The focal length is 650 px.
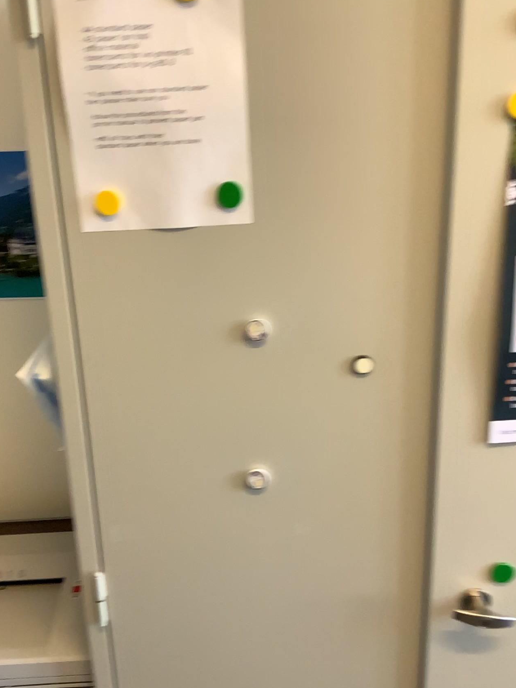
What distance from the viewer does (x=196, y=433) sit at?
0.88 m

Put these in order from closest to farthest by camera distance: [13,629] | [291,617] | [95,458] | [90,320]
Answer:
[90,320], [95,458], [291,617], [13,629]

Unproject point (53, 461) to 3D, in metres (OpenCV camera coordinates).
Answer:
(-0.46, 0.26, 1.45)

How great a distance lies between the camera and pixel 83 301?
0.83m

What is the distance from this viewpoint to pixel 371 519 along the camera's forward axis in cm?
92

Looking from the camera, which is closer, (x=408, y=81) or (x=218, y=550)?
(x=408, y=81)

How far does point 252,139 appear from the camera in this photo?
0.78 m

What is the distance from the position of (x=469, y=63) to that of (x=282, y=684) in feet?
2.95

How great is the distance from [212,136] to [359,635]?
74 cm

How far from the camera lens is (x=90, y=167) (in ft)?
2.57

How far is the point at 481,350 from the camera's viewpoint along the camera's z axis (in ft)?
2.67

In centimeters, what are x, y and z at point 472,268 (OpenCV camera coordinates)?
(26, -9, 79)

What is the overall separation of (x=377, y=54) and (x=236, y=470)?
1.81 feet

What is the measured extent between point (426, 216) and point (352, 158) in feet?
0.37

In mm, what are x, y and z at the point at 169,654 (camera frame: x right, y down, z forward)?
(-135, 473, 991)

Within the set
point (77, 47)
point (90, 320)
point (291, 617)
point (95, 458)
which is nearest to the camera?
point (77, 47)

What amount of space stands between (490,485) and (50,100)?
735 mm

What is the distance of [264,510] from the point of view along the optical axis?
918 millimetres

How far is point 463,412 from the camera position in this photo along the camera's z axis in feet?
2.79

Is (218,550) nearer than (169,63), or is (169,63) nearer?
(169,63)

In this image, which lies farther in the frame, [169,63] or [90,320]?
[90,320]

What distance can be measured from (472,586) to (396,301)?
0.43 metres

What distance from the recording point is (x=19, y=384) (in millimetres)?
1398
